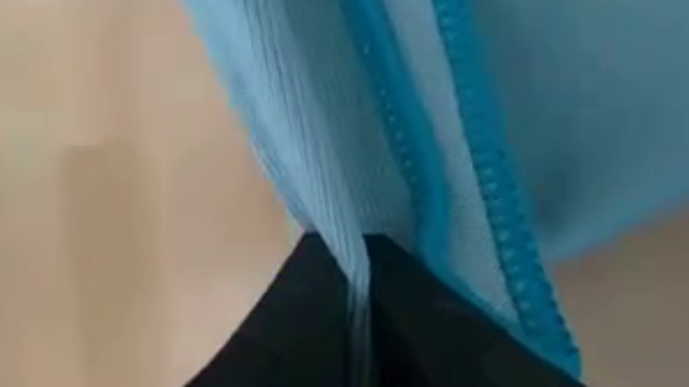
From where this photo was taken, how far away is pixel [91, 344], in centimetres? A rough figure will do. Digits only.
23
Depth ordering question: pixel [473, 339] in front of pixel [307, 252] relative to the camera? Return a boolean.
True
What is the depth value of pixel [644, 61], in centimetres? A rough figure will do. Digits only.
12
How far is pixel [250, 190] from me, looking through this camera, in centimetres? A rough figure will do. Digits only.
18
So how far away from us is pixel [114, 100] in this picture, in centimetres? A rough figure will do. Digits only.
22
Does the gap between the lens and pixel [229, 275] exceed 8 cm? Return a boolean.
True
